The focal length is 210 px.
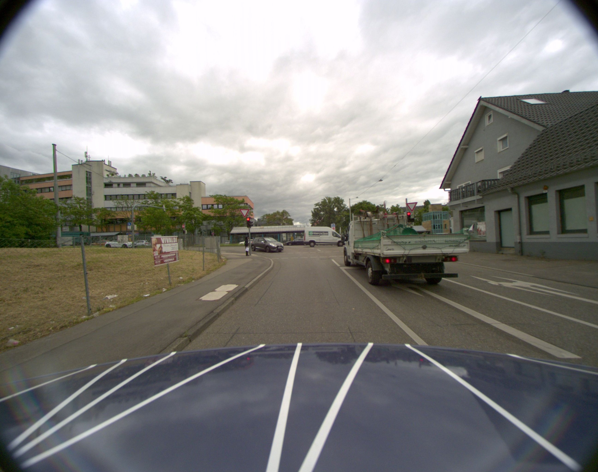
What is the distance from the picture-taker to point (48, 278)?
253 inches

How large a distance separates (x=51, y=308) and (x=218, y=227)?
53.5 metres

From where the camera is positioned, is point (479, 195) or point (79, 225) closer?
point (479, 195)

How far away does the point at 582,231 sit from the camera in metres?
8.32

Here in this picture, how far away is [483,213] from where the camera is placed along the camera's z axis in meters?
13.1

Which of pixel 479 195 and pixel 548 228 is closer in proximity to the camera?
pixel 548 228

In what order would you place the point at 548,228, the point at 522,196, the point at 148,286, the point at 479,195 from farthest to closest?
the point at 479,195 → the point at 522,196 → the point at 548,228 → the point at 148,286

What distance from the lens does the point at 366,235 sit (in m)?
8.36

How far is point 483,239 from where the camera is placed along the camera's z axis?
13364 mm

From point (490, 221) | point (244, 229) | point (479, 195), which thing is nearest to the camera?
point (490, 221)

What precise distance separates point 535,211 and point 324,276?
420 inches

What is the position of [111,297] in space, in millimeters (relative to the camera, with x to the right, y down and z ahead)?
(-5080, 1593, 5664)

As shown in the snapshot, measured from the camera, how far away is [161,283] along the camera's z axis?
23.4 ft

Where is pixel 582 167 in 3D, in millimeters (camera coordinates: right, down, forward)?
(10896, -2722, 8094)

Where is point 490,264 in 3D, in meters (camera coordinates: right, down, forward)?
(9.10, 1.25, 10.04)

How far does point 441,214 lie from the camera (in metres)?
59.4

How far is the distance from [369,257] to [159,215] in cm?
3987

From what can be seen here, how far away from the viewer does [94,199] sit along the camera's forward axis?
63824 mm

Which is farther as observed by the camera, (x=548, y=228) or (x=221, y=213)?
(x=221, y=213)

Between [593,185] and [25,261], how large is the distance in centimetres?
2166

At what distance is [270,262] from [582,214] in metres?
14.1

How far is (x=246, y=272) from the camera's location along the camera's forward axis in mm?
9314

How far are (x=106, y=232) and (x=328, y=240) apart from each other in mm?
57910
